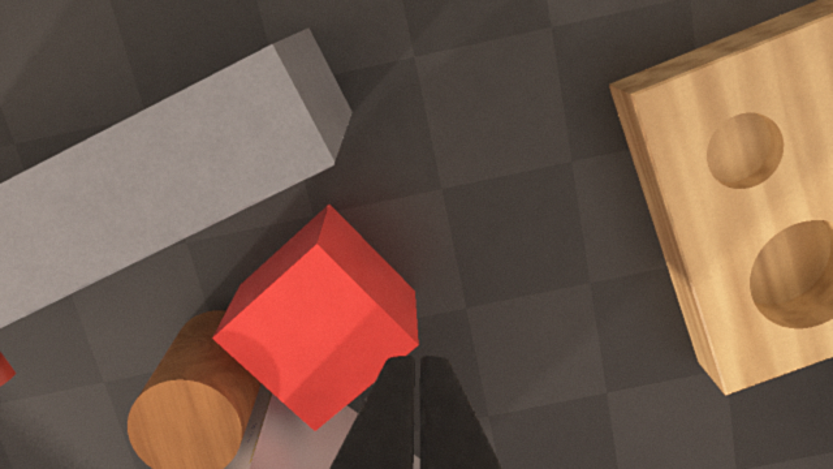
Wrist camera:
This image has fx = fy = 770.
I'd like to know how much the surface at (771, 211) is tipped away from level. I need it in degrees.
0

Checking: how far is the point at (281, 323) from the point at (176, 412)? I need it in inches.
1

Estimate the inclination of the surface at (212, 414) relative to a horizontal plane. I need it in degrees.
0

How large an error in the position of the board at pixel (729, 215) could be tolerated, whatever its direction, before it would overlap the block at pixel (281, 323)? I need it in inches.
2

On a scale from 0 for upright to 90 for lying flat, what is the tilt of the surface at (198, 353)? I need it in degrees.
0

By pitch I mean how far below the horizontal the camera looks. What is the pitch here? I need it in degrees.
72

